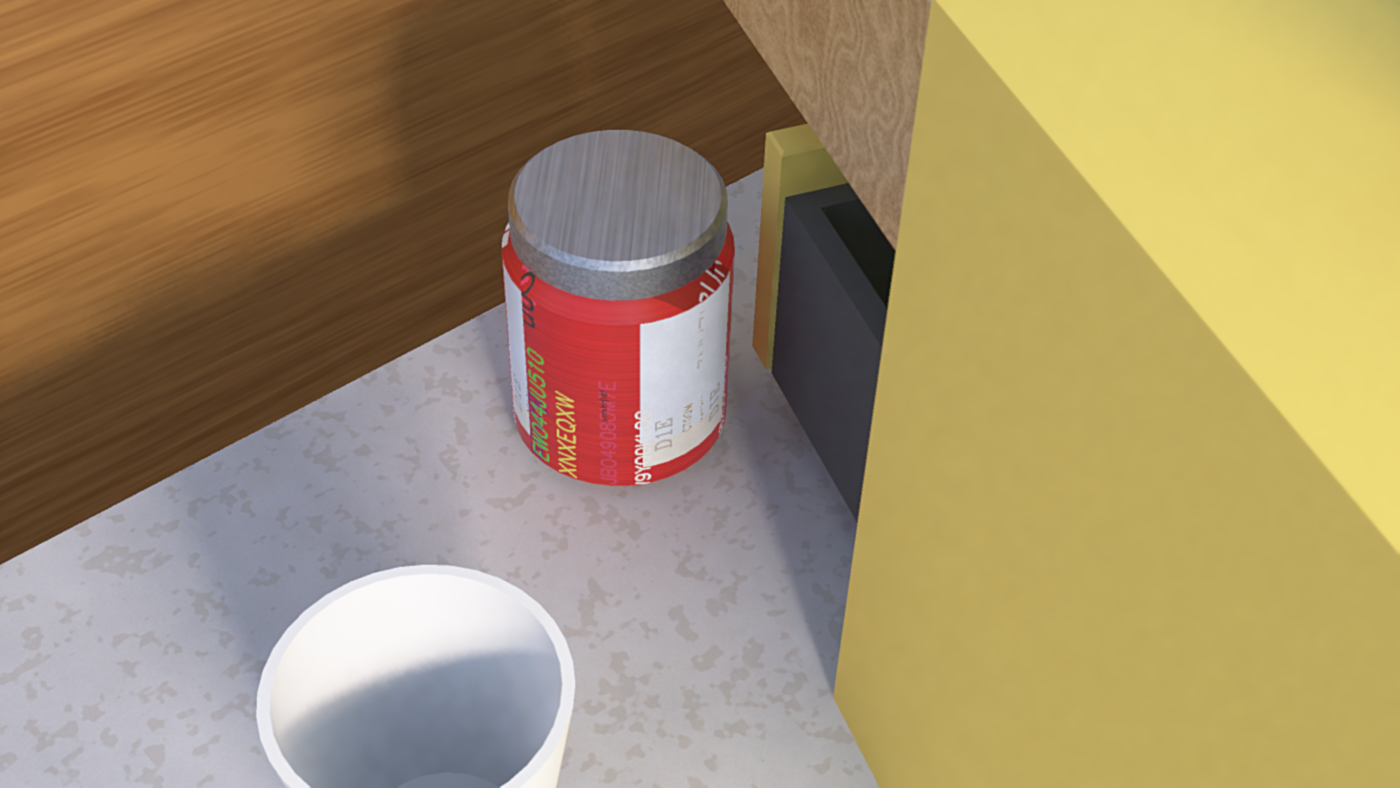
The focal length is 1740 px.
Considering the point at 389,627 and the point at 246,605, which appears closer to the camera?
the point at 389,627

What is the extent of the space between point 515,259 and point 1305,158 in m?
0.26

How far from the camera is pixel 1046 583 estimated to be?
13.78 inches

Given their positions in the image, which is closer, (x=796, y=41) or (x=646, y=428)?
(x=796, y=41)

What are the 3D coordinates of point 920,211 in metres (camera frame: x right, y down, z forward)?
(0.046, -0.038, 0.364)

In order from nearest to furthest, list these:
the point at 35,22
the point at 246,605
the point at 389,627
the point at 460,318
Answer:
1. the point at 389,627
2. the point at 246,605
3. the point at 35,22
4. the point at 460,318

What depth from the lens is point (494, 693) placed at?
0.45m

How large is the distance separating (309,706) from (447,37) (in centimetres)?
38.7

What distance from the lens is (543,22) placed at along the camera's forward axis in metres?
0.78

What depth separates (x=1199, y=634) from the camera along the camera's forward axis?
0.30 meters

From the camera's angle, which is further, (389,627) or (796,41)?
(796,41)

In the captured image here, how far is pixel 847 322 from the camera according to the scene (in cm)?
49.5

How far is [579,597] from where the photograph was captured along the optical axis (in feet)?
1.73

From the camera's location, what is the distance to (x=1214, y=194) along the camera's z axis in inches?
11.64

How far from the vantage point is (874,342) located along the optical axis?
479 mm

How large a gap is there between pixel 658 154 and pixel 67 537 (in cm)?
21.7

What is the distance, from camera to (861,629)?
0.47 m

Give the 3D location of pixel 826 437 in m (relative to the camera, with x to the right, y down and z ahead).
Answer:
(0.039, 0.013, 0.536)

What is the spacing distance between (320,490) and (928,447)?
0.779 feet

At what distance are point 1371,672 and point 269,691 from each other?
253mm

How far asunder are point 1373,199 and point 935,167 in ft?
0.29

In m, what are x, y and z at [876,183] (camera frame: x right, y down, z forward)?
(0.046, -0.055, 0.451)

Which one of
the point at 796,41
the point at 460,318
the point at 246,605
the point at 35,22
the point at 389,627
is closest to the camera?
the point at 389,627
